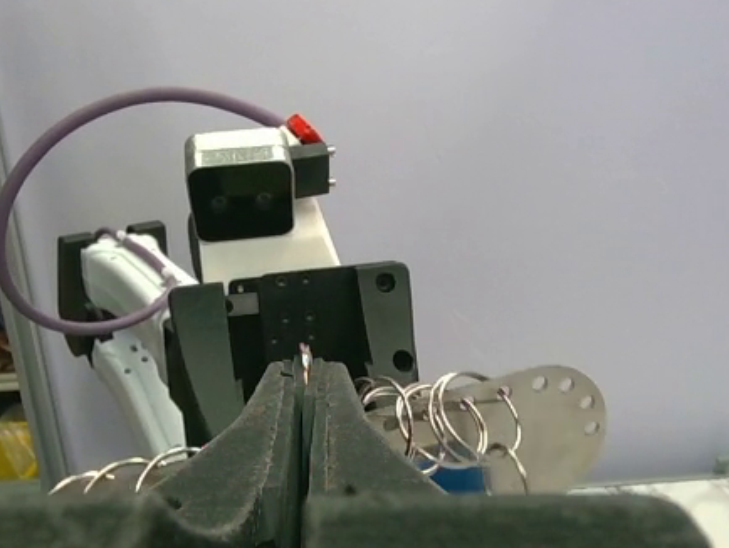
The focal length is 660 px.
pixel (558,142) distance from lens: 741 millimetres.
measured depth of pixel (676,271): 788 millimetres.
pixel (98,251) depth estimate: 531 millimetres.
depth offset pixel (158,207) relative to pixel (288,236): 451 millimetres.
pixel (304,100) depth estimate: 712 millimetres.
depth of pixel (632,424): 834 millimetres.
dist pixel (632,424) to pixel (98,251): 666 millimetres.
